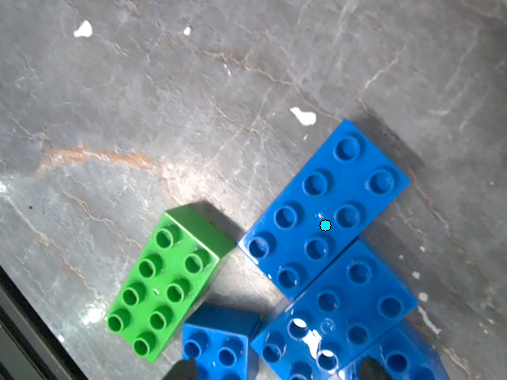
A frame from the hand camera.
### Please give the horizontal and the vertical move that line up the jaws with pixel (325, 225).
The sideways and vertical offset from the gripper's axis to pixel (325, 225) is 17 millimeters right and 31 millimeters up.

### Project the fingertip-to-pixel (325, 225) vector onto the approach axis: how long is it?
Moving straight along its axis, the tool tip reaches the level of pixel (325, 225) after 36 millimeters.

